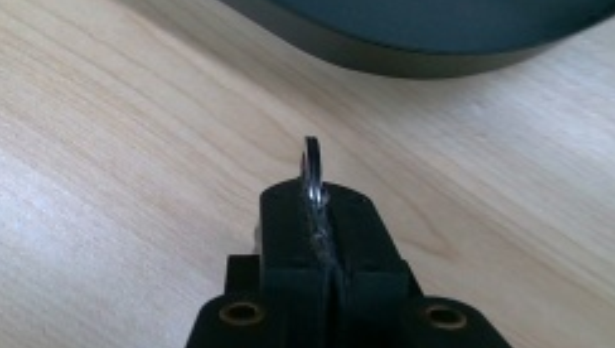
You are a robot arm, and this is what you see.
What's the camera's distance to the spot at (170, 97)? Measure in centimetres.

15.6

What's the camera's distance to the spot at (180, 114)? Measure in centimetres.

15.6

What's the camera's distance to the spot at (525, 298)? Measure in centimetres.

15.7

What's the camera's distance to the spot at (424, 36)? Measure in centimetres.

15.7

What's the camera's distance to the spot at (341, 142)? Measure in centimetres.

15.7

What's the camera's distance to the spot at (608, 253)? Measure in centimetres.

15.8

